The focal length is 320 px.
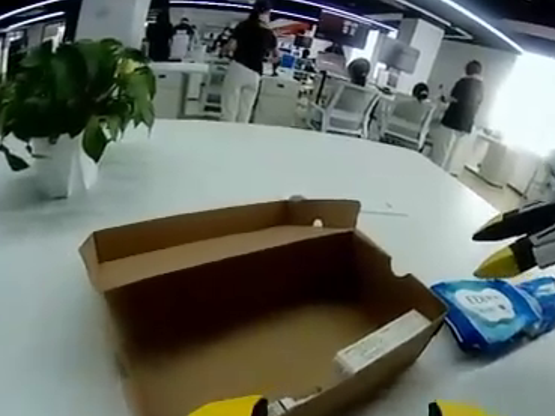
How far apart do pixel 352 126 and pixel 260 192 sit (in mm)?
2461

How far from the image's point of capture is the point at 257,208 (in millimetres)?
477

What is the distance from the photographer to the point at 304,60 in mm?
4768

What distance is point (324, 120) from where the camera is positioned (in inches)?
109.52

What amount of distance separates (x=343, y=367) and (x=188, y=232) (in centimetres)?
27.7

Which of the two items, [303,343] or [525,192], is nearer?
[303,343]

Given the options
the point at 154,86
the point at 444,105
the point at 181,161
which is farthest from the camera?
the point at 444,105

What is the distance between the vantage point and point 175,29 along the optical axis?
14.935 feet

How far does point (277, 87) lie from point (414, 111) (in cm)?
139.7

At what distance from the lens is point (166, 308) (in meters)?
0.277

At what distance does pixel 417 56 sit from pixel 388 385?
3.913m

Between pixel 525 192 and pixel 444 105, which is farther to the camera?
pixel 525 192

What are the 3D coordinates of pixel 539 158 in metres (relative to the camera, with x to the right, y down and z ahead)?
(3.603, -0.880, 3.335)

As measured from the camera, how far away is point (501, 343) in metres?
0.306

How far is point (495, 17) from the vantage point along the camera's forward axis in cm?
321.4

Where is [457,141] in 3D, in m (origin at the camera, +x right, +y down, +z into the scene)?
(2.044, -0.846, 3.218)

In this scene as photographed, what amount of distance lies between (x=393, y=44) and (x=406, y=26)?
7.694ft

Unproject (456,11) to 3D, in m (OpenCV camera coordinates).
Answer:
(2.450, -3.185, 3.612)

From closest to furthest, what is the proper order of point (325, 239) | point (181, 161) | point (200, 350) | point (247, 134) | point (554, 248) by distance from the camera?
point (554, 248) < point (200, 350) < point (325, 239) < point (181, 161) < point (247, 134)

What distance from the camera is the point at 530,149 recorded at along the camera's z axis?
11.432 feet

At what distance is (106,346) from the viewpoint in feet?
0.910

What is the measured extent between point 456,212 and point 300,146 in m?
0.493
